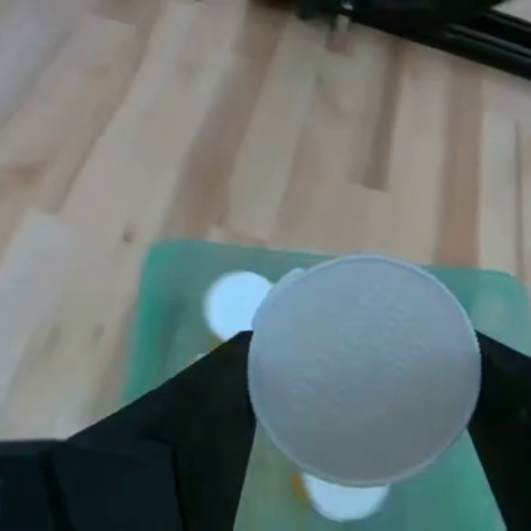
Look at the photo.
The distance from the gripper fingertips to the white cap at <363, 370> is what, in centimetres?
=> 1.8
